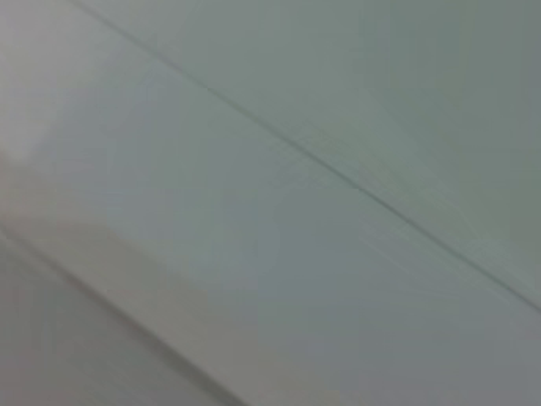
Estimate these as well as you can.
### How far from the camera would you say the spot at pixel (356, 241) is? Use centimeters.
Roughly 77.0 centimeters from the viewpoint.

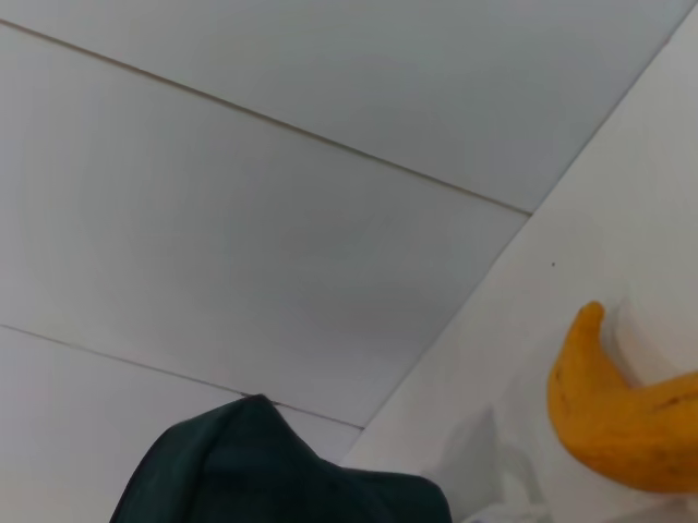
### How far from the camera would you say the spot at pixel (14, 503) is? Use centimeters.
Roughly 115.0 centimeters from the viewpoint.

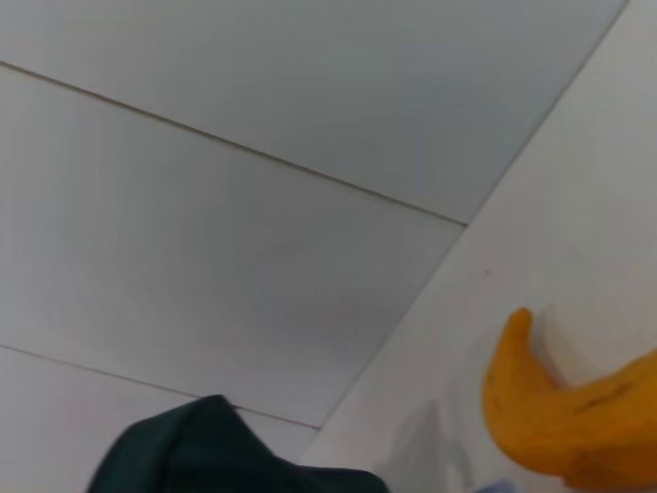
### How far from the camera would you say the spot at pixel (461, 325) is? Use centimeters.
Roughly 46.6 centimeters from the viewpoint.

